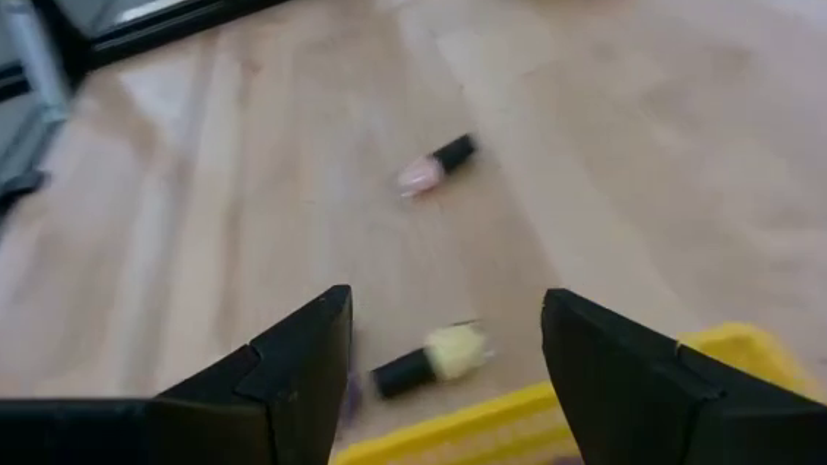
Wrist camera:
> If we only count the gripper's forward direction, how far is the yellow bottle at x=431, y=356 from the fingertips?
90 millimeters
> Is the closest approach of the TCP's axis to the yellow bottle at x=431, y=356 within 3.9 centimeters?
nope
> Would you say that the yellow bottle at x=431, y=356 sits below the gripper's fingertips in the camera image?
yep
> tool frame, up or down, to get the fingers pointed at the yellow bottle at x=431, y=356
down
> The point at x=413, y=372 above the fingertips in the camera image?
nope
